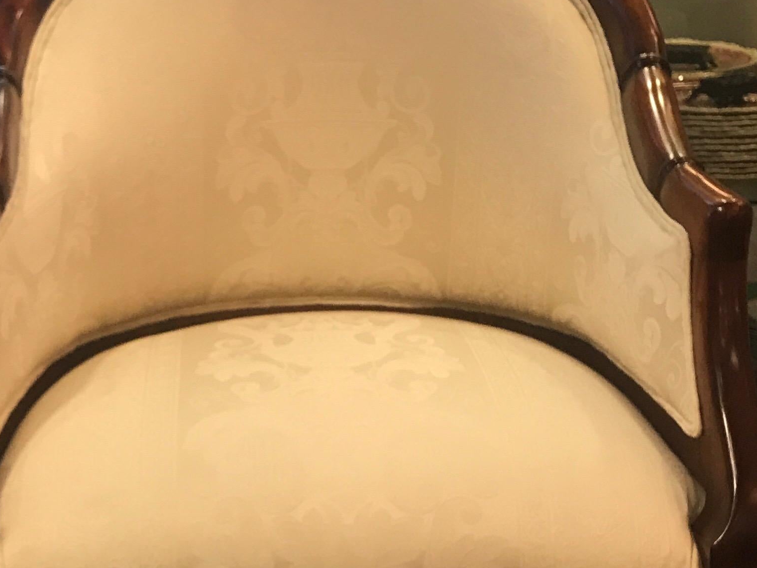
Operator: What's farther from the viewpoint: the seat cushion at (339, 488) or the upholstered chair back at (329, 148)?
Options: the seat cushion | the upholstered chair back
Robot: the upholstered chair back
